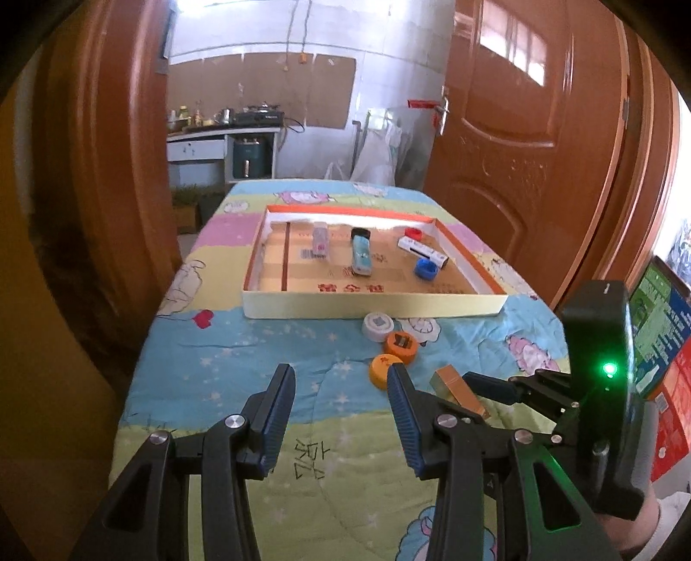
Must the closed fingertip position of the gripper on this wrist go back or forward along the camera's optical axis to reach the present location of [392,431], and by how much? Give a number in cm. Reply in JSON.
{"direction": "forward", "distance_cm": 4.6}

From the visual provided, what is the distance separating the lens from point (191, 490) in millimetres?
116

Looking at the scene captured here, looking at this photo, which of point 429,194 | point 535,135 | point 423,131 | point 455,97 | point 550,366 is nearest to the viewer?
point 550,366

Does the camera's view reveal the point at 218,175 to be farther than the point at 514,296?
Yes

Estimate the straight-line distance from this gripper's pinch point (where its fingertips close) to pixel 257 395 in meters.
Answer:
0.050

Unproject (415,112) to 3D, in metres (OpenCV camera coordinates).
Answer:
(0.567, -1.480, 1.634)

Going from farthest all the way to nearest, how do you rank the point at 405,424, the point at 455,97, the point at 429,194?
the point at 429,194, the point at 455,97, the point at 405,424

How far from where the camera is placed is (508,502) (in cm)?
4.8

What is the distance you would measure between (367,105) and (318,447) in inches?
91.67

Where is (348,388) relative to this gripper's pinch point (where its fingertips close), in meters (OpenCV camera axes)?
(0.004, 0.034, 0.072)

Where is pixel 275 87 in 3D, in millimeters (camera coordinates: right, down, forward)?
(-523, -1665, 1508)

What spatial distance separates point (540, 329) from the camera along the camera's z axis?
0.960 feet

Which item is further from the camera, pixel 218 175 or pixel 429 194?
pixel 218 175

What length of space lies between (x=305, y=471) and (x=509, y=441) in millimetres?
129

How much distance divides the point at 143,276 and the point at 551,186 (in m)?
0.858

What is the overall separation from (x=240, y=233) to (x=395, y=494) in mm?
381

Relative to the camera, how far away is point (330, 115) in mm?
1739

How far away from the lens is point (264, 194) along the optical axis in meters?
0.536

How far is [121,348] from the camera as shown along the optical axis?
0.567 feet

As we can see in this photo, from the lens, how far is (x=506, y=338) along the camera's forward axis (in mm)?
268

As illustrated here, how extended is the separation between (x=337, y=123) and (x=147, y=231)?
2104 millimetres

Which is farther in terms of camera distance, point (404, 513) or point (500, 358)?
point (500, 358)

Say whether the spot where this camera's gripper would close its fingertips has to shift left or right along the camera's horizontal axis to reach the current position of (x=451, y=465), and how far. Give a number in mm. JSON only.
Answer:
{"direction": "right", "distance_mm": 30}

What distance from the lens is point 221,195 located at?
64.46 inches

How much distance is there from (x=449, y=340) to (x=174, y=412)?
0.259 metres

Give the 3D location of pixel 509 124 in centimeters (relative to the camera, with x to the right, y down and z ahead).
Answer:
(52.8, -56.4, 57.6)

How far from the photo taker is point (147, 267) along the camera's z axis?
0.729 feet
